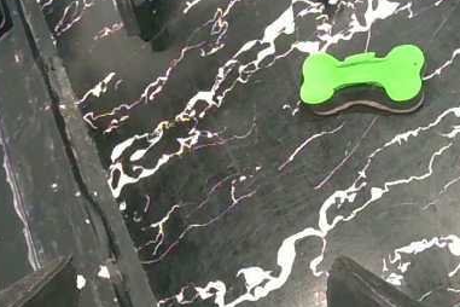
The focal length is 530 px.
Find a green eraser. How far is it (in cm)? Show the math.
Pixel: (383, 76)
Edge pixels: (303, 80), (420, 78)
Size in pixels = sqrt((420 - 303)**2 + (80 - 78)**2) = 117 px
True size ~ 7.1 cm
Distance = focal length * true size / size in pixels = 530 * 7.1 / 117 = 32.2 cm
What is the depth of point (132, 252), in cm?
41.1
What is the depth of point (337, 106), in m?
0.34
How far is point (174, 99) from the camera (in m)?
0.41
